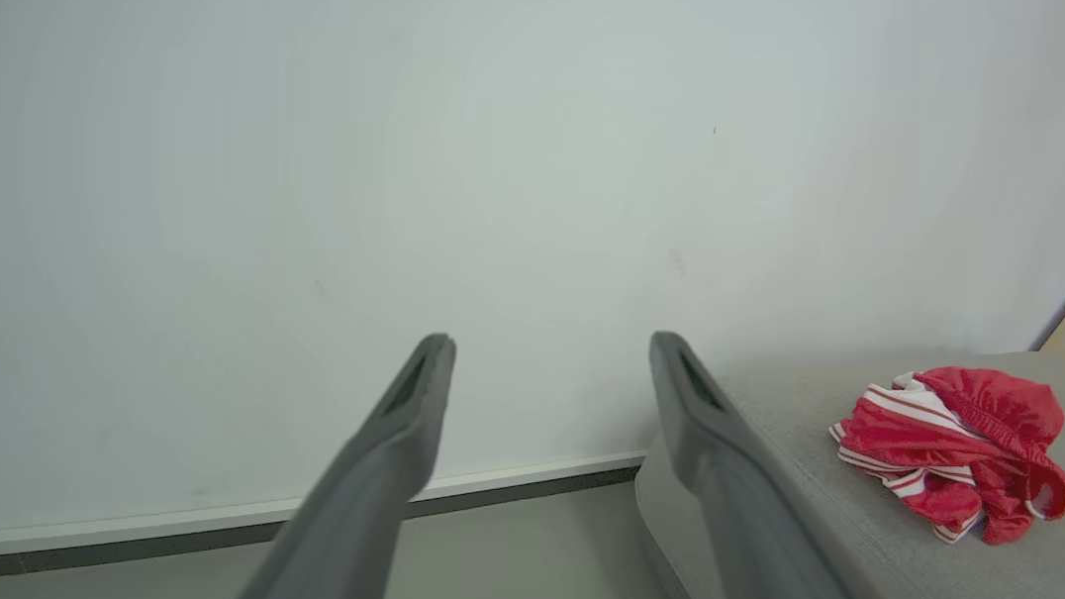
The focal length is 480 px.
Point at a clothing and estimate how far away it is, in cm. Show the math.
Location: (950, 435)
Edge pixels: (940, 368), (959, 538)
Size in the image = √((959 - 940)² + (538 - 368)²) = 171 px
Real size ≈ 15.6 cm
Depth = focal length · real size / size in the image = 480 · 15.6 / 171 = 43.8 cm
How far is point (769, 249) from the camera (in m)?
0.713
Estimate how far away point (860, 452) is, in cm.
46.2
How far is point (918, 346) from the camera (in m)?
1.031
